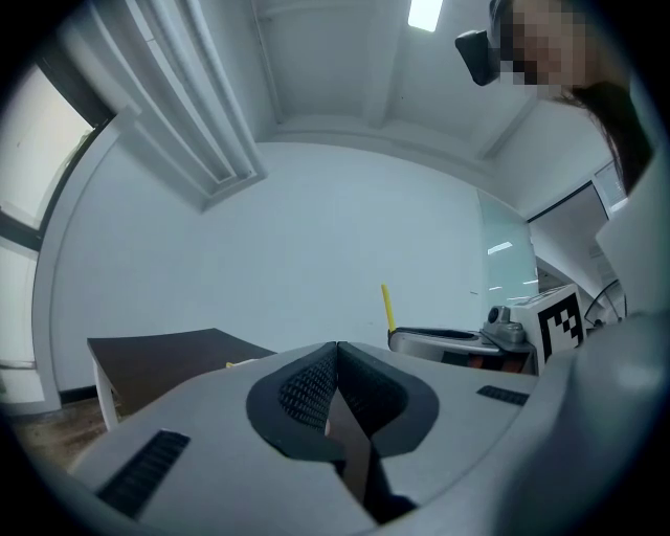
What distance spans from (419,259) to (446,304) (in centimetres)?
41.0

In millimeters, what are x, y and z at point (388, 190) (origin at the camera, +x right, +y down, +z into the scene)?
(458, -677, 1264)

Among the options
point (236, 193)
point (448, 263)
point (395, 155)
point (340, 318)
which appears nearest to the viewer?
point (340, 318)

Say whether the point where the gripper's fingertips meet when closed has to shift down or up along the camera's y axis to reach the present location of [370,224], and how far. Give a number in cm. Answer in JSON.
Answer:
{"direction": "up", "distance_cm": 38.3}

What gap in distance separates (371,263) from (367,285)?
0.526ft

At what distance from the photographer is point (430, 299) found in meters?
1.058

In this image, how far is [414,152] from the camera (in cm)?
163.5

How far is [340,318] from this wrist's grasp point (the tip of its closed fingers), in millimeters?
954

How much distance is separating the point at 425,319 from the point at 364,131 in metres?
2.271

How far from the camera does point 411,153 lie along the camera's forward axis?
1631 millimetres

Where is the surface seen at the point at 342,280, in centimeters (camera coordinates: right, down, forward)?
(4.4, 8.8, 107.9)

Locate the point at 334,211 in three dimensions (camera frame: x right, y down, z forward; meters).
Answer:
(-0.015, -0.435, 1.201)

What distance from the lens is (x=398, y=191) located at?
49.83 inches

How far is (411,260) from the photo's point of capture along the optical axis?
112.3 centimetres

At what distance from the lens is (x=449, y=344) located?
11.6cm

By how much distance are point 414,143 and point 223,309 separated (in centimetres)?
277.3

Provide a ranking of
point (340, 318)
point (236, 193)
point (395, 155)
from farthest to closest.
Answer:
1. point (395, 155)
2. point (236, 193)
3. point (340, 318)

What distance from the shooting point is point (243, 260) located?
1.104 metres

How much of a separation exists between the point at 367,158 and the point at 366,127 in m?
0.889

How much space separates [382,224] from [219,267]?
1335 millimetres

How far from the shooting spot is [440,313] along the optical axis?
1036 millimetres

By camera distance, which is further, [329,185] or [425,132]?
[425,132]

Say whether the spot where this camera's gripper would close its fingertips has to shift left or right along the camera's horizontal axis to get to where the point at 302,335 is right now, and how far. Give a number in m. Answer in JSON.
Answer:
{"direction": "left", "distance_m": 0.236}

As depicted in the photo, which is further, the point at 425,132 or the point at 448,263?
the point at 425,132

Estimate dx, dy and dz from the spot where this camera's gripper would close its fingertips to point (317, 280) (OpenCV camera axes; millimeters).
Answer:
(-136, 35, 967)

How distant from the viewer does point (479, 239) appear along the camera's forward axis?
46.81 inches

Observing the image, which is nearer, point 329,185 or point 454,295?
point 454,295
